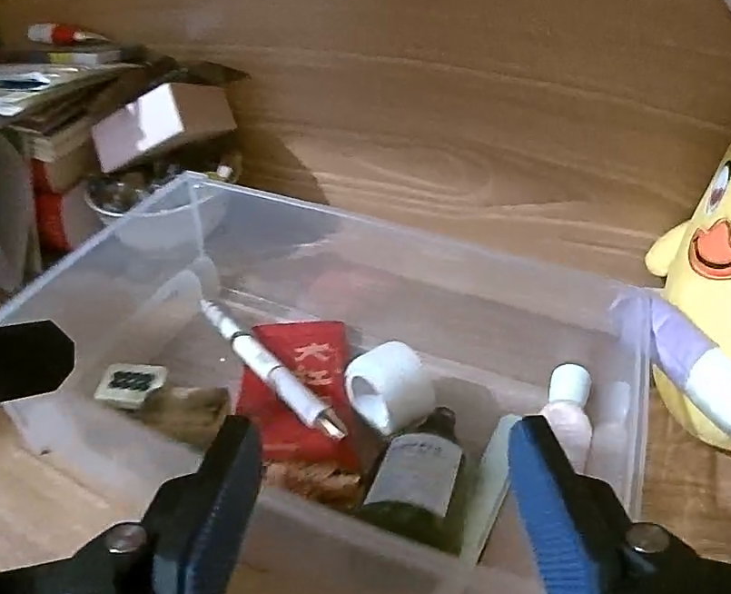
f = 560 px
[request] I want to know how far the surface at x=286, y=54 is from the camera. In centimetres, please. Digits only.
[reply] 34.5
[request] I'm trying to tell which is farther from the camera, the surface at x=682, y=6 or the surface at x=341, y=47.
[reply] surface at x=341, y=47
[request] the surface at x=405, y=198 further than 20 cm from cam
[reply] Yes
